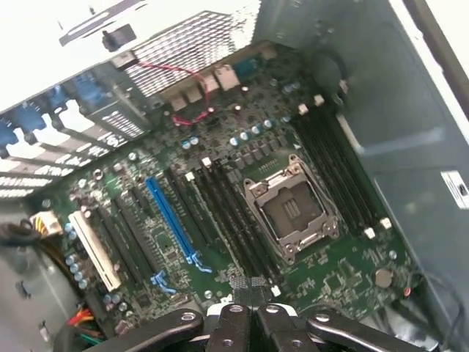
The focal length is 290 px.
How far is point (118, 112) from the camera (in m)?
0.215
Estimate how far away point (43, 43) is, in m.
0.306
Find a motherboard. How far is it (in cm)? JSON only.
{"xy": [253, 193], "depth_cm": 30.6}
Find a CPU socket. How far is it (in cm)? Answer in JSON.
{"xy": [294, 209], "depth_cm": 31.0}
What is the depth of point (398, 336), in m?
0.330
